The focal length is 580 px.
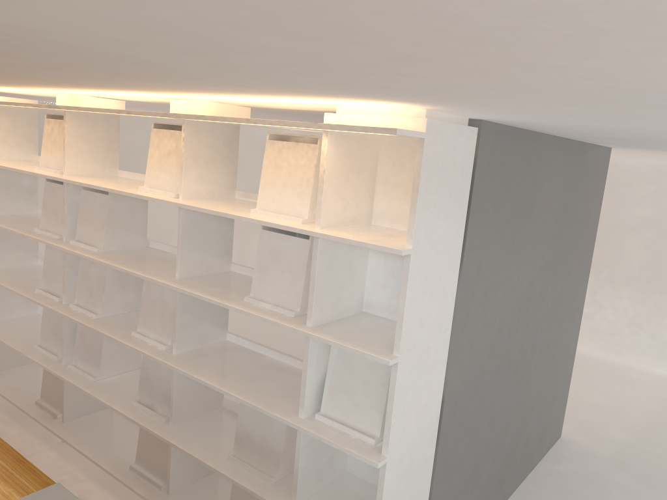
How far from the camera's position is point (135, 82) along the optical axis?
1.64 metres

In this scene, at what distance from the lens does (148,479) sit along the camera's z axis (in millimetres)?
2640

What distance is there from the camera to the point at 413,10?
0.49 meters

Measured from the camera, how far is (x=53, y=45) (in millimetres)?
972

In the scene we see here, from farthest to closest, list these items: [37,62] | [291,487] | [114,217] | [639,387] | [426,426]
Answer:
[639,387] → [114,217] → [291,487] → [426,426] → [37,62]

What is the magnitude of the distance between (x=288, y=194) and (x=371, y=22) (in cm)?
147

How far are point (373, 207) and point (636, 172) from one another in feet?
12.7

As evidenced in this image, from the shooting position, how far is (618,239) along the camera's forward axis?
16.8 ft

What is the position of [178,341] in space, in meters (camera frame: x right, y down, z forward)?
(-0.65, 0.39, 2.44)

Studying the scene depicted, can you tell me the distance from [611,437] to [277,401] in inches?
106

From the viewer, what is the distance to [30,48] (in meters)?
1.04

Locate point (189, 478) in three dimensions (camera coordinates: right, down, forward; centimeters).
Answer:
(-66, 104, 263)

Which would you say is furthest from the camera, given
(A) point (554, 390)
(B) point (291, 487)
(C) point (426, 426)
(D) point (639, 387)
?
(D) point (639, 387)

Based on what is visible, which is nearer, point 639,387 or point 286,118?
point 286,118

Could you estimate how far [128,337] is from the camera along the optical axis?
8.47 ft

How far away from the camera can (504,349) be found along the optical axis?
2477 millimetres

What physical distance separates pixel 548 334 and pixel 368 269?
4.47 ft

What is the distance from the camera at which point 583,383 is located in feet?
15.2

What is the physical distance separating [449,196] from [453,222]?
0.10m

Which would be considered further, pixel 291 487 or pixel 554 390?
pixel 554 390

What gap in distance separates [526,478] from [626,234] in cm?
281

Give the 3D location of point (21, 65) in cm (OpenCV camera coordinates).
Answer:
(-77, -45, 142)
